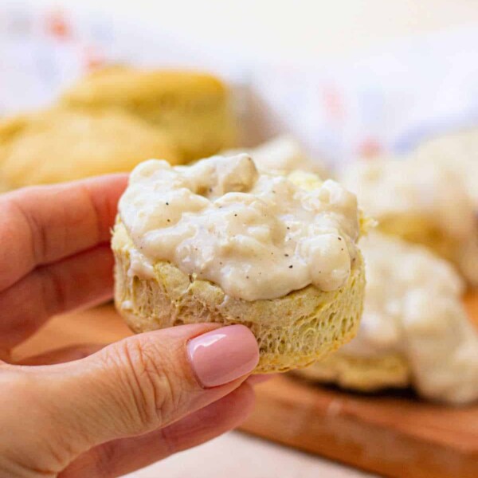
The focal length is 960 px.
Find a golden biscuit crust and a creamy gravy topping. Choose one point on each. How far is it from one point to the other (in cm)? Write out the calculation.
Golden biscuit crust: pixel (268, 319), depth ≈ 19.1 cm
Creamy gravy topping: pixel (241, 225), depth ≈ 19.1 cm
Offset across the image ≈ 1.9 cm
Depth offset = 19.1 - 19.1 = 0.0 cm
Total distance = √(offset across the image² + depth offset²) = √(1.9² + 0.0²) = 1.9 cm
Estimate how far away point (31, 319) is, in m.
0.254
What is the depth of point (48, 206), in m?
0.250
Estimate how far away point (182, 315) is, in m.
0.196
